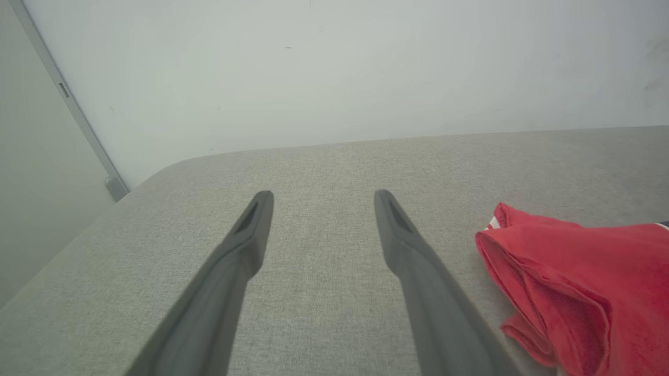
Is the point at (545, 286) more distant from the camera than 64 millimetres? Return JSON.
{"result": true}
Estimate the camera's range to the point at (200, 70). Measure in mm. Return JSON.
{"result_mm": 607}
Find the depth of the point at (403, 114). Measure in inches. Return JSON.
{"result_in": 25.0}
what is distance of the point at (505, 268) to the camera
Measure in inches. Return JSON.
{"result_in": 6.9}
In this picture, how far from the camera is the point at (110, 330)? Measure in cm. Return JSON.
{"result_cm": 20.5}
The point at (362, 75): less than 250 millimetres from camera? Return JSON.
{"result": false}
